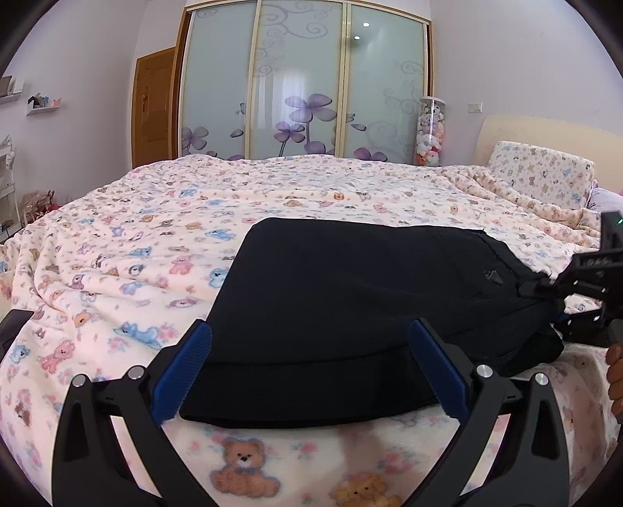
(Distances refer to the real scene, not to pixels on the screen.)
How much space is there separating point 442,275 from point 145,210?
56.6 centimetres

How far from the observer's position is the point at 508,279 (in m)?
0.18

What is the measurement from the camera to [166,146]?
6.318 ft

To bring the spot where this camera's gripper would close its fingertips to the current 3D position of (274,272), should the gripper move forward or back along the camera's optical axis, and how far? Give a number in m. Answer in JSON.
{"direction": "forward", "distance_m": 0.063}

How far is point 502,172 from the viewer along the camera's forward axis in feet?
2.84

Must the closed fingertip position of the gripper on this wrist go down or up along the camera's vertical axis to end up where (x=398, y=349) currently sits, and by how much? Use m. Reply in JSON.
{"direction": "down", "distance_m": 0.021}

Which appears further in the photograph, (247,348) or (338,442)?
(247,348)

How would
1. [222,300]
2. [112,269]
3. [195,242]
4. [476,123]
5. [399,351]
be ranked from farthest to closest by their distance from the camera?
1. [476,123]
2. [195,242]
3. [112,269]
4. [222,300]
5. [399,351]

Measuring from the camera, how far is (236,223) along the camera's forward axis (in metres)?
0.39

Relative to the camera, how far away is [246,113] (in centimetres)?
186.7

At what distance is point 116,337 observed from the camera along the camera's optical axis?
13.6 centimetres

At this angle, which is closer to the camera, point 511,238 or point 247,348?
point 247,348

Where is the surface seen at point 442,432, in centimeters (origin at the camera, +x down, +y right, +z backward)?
(10.5, 7.8, -9.7)

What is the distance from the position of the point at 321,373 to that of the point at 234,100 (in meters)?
2.35

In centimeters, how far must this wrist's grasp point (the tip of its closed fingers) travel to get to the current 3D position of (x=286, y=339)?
2.2

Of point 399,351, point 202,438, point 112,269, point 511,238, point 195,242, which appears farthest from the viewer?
point 511,238

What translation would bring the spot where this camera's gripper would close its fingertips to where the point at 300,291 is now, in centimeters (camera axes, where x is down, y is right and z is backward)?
(-0.8, -0.8, -4.4)

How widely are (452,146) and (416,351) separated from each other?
6.999ft

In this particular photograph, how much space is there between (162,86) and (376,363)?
3310mm

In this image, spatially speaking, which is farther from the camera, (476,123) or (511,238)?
(476,123)

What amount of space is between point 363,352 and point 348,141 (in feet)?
7.30

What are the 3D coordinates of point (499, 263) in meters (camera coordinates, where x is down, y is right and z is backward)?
(0.010, 0.216, -0.211)

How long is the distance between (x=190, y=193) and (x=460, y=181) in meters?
1.09

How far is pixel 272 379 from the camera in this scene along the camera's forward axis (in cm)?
11.6

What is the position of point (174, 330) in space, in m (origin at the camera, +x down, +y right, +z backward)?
(0.062, -0.113, -0.167)

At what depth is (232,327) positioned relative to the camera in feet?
0.46

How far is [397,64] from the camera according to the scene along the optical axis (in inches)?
65.04
